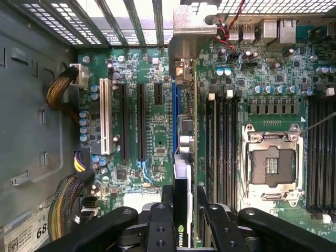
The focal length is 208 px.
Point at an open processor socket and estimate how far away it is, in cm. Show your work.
Pixel: (273, 163)
Edge pixels: (270, 133), (270, 208)
Span in the image = 208 - 133 = 75 px
Physical span ≈ 9.4 cm
Depth = focal length × physical span / span in the image = 208 × 9.4 / 75 = 26.1 cm
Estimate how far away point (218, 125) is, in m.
0.24
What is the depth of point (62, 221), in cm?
17.0
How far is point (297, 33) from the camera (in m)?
0.23
